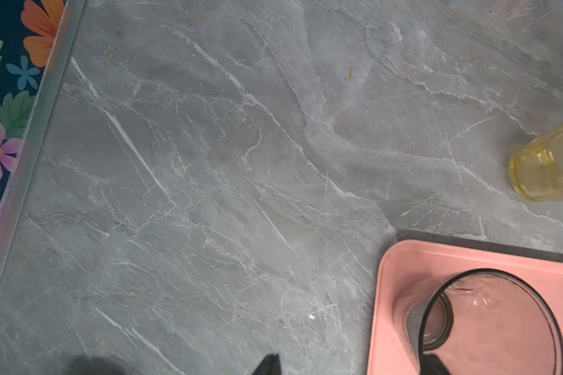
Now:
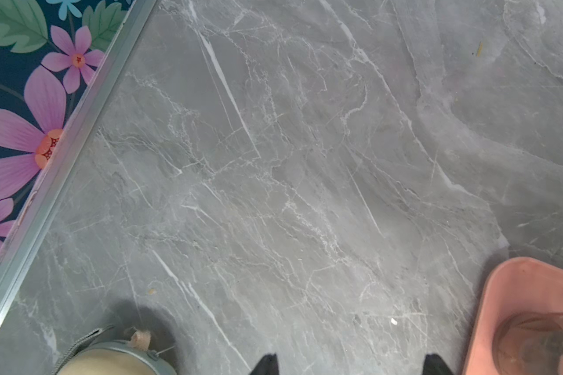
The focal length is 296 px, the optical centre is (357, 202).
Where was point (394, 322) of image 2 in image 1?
[312, 317]
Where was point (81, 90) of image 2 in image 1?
[5, 178]
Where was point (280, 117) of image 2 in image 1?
[188, 168]
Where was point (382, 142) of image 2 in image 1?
[279, 171]
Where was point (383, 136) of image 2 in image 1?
[279, 165]
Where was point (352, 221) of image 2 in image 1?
[264, 243]
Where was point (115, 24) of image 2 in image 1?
[27, 110]
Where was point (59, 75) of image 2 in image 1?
out of view
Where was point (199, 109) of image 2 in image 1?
[114, 177]
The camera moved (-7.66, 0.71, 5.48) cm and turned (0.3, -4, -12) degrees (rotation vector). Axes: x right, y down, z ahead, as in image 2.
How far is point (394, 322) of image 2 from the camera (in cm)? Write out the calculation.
Same point in image 1: (312, 317)
Lens distortion: small, but non-square pixels can throw off triangulation
Depth by eye ≈ 24.2 cm
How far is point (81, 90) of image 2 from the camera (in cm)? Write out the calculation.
Same point in image 1: (5, 178)
Lens distortion: small, but non-square pixels can throw off triangulation
Depth by eye ≈ 32.3 cm
